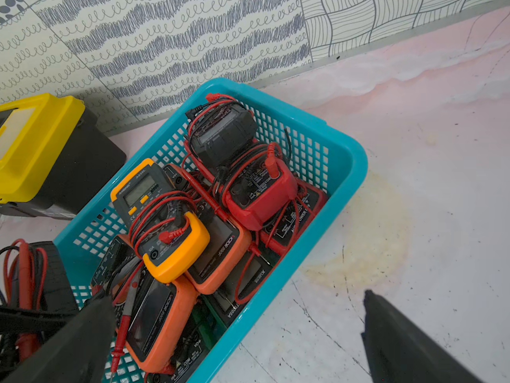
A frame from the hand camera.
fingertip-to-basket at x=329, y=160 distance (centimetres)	22.1
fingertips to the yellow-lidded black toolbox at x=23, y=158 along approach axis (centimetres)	27.5
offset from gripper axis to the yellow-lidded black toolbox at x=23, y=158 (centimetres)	30.5 left / 7.9 down
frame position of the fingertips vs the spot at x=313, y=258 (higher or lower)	lower
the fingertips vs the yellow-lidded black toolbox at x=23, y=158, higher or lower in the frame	lower
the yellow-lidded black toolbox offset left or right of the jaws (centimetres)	30.5 left
